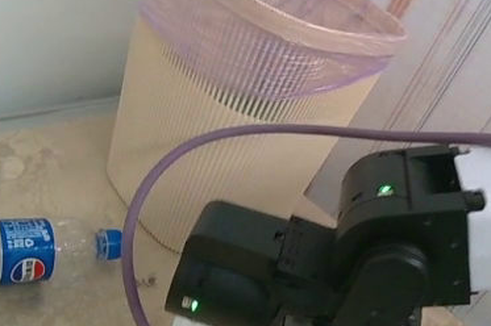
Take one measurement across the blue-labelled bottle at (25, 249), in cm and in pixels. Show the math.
Physical size ≈ 5.6 cm
Endpoints: (25, 218), (25, 283)
Size in pixels = 283 - 218 = 65 px
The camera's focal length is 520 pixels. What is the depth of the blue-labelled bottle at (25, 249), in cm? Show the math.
Depth = focal length * physical size / size in pixels = 520 * 5.6 / 65 = 44.8 cm
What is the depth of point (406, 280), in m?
0.234
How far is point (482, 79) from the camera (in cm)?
68.3
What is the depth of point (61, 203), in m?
0.560
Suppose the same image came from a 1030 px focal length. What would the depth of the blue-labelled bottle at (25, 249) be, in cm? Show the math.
Depth = focal length * physical size / size in pixels = 1030 * 5.6 / 65 = 88.7 cm
